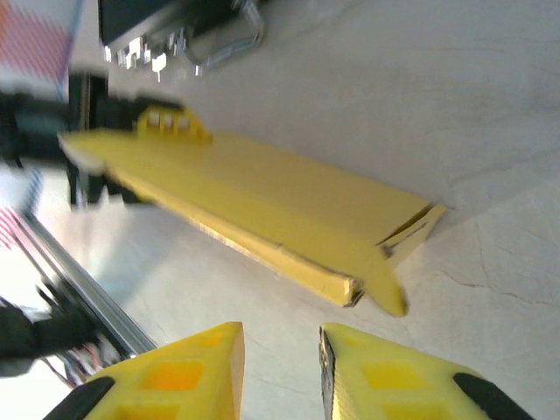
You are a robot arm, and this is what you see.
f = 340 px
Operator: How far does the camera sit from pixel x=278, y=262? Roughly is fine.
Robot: 0.13 metres
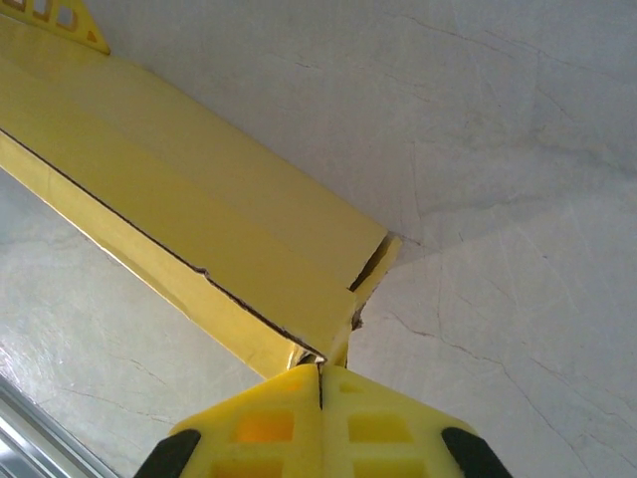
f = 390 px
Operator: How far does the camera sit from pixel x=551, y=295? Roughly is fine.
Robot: 0.21 metres
